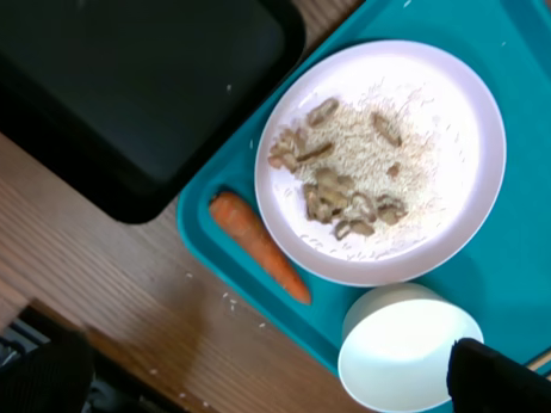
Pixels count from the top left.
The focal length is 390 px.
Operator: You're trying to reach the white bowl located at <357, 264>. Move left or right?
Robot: right
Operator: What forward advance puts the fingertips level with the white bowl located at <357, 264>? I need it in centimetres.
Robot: 20.6
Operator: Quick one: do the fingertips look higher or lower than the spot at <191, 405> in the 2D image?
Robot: higher
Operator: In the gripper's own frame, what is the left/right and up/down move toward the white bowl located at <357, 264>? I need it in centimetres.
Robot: right by 7.2 / down by 10.9
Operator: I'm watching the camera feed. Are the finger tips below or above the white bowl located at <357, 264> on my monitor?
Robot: below
